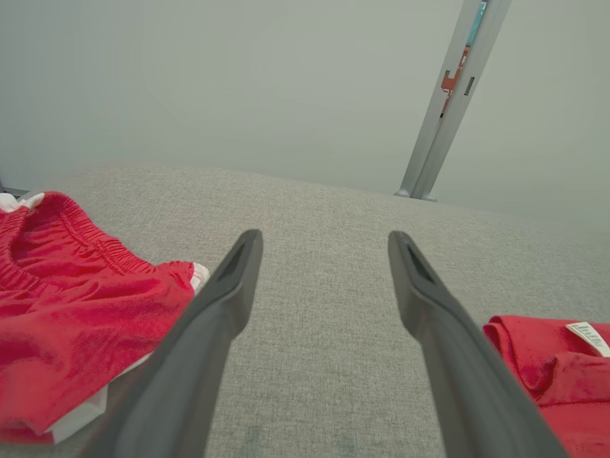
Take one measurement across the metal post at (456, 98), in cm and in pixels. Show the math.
Real size: about 8.0 cm
Edge pixels: (433, 89), (469, 103)
Size in pixels = sqrt((469 - 433)^2 + (103 - 89)^2) = 39 px
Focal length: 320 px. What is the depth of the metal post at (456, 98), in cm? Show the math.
Distance from the camera = focal length * real size / size in pixels = 320 * 8.0 / 39 = 65.6 cm
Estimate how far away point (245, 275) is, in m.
0.086
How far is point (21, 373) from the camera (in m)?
0.126
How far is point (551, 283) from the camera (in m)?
0.300
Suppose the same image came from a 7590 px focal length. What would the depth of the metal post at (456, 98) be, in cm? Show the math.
Distance from the camera = focal length * real size / size in pixels = 7590 * 8.0 / 39 = 1556.9 cm
